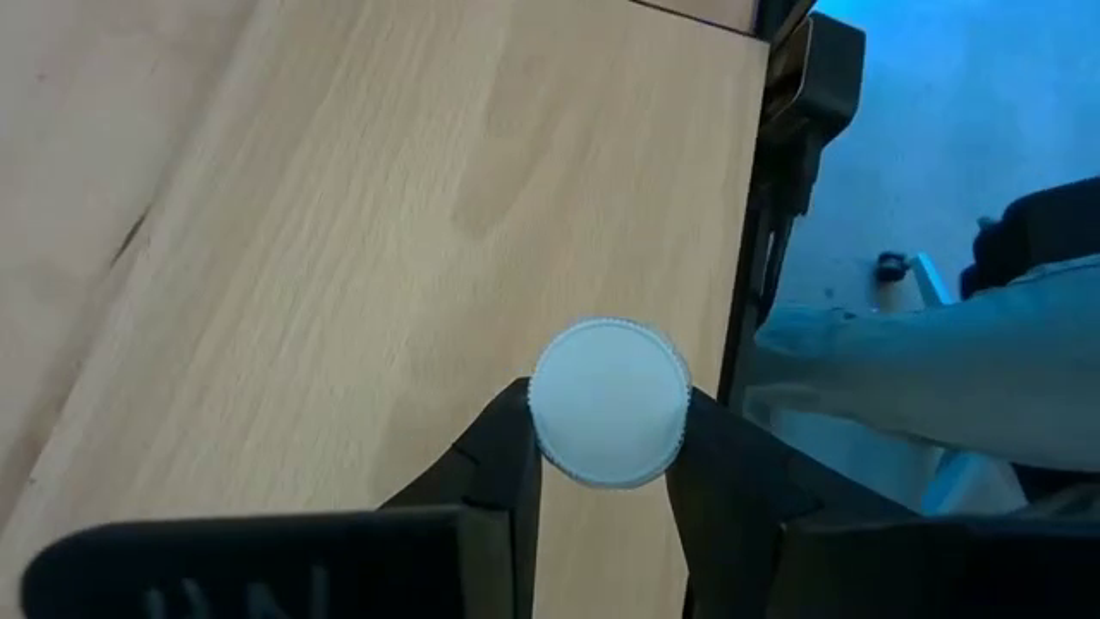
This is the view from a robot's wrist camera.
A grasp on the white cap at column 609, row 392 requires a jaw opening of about 26mm.
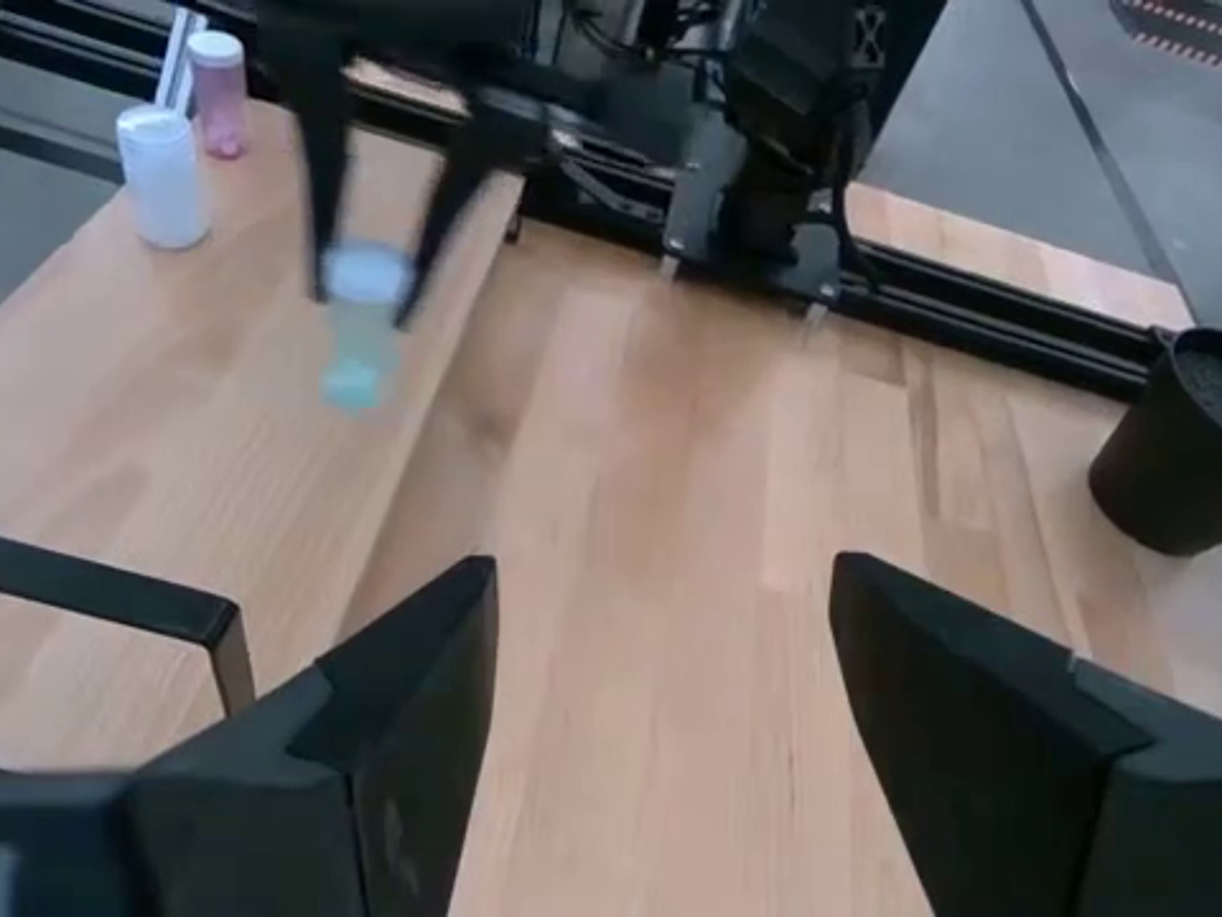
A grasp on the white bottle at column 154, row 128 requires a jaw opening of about 34mm.
